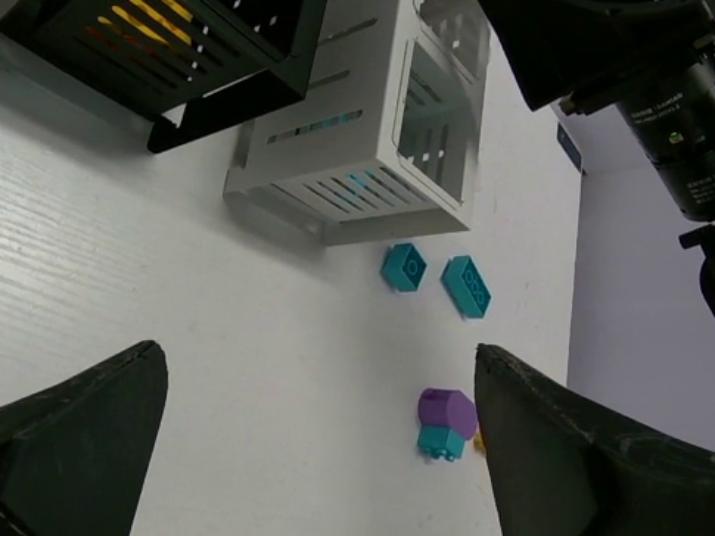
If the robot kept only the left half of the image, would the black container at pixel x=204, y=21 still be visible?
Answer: yes
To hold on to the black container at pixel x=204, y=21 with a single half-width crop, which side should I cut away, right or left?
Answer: right
